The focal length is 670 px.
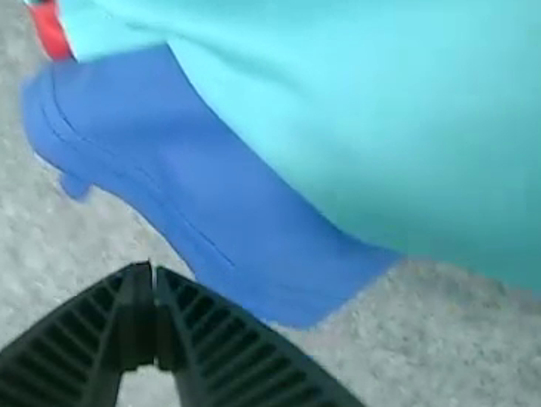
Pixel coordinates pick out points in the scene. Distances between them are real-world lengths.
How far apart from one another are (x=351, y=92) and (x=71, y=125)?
9.7 centimetres

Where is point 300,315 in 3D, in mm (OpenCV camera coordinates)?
(10, 38, 231)

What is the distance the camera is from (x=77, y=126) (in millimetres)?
213

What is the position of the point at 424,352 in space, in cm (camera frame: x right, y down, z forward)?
(5.6, 5.4, 25.7)

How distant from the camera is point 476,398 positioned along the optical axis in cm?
25.6

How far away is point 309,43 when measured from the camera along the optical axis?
16.7 cm

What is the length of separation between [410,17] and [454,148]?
3.4 centimetres

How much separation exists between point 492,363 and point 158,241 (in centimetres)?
13.1

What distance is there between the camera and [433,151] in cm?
17.0

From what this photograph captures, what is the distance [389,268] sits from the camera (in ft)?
0.77

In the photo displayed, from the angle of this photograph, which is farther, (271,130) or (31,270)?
(31,270)

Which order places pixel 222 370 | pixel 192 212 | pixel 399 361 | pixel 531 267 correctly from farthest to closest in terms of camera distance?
pixel 399 361
pixel 192 212
pixel 531 267
pixel 222 370

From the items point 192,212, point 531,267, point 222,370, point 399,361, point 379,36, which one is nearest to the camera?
point 222,370

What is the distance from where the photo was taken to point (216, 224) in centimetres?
21.1

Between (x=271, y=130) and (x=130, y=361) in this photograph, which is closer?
(x=130, y=361)

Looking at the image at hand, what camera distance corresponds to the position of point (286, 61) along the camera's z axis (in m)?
0.17

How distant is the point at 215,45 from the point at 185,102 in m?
0.03

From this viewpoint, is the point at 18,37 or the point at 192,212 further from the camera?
the point at 18,37

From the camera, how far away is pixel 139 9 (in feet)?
0.60

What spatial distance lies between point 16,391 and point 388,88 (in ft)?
0.37

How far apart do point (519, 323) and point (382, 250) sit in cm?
7.0

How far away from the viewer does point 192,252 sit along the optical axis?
0.720 feet

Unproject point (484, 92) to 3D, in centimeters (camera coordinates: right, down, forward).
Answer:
(5.0, -2.6, 16.4)
